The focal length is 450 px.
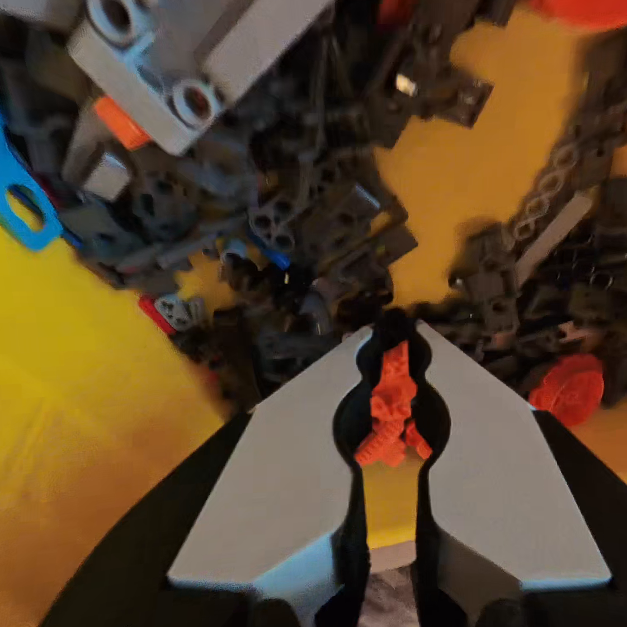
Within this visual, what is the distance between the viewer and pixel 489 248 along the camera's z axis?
14.0cm

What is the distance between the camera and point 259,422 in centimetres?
9.5

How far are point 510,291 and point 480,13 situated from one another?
0.257ft

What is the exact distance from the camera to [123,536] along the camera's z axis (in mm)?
74

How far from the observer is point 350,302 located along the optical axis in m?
0.164

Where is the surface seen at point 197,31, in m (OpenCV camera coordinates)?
(-0.019, -0.049, 0.092)

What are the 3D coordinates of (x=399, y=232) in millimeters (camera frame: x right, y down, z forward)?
(28, -25, 143)

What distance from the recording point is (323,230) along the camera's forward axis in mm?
142

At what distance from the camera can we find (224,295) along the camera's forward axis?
0.551 ft

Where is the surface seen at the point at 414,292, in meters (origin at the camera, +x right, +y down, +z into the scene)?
(0.038, -0.007, 0.164)

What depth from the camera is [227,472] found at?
8.3 cm

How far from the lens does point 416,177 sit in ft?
0.447

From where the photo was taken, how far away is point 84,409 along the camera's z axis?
0.445 feet

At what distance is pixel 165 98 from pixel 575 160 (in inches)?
4.22
